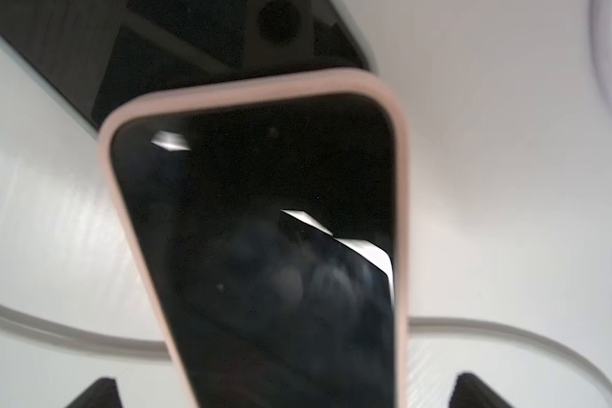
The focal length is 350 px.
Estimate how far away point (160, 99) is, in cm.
8.9
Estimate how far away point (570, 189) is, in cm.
12.5
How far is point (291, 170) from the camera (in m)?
0.092
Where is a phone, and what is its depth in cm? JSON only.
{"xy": [256, 173], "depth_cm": 9.3}
